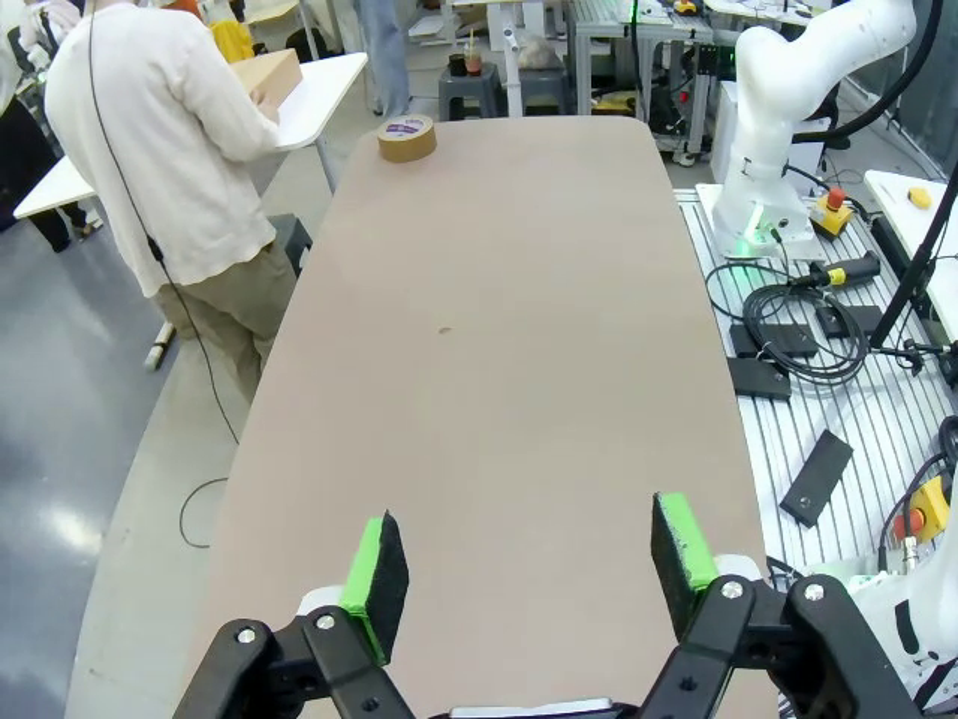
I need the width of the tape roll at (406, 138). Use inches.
About 4.4 in, judging by the image.
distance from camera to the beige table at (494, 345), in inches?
Close to 26.7 in.
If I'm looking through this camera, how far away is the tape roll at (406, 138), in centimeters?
About 94.8 cm.
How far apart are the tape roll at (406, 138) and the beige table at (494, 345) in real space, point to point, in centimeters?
roughly 50.3 cm
